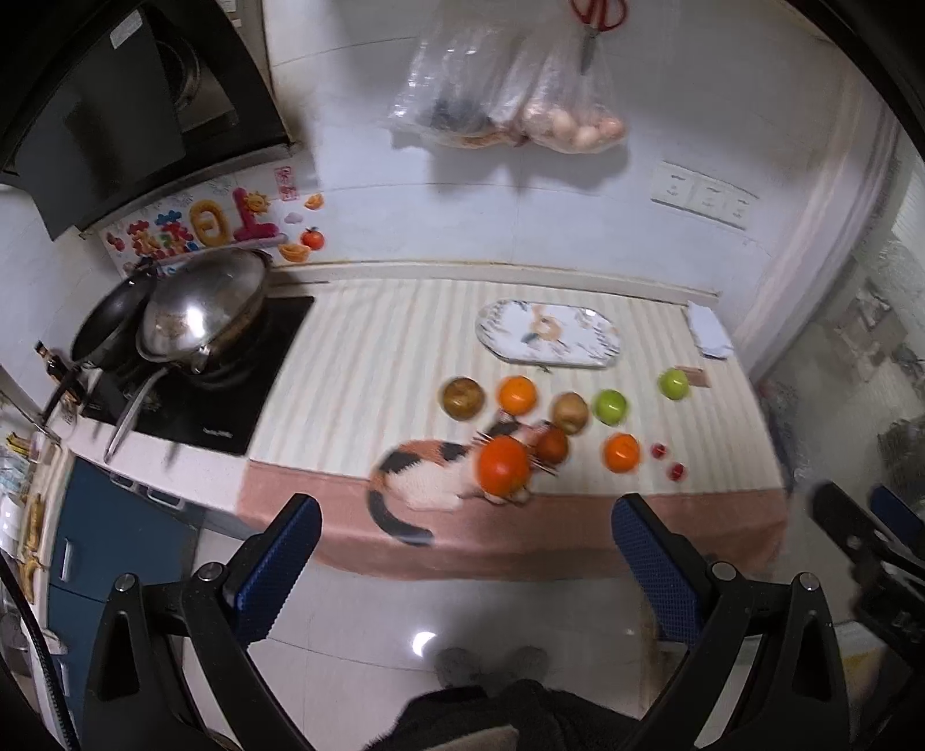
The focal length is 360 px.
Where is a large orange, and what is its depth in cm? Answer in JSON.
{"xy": [515, 392], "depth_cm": 53.8}
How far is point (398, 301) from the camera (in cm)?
71.6
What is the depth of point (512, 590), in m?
1.062
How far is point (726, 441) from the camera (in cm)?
52.6
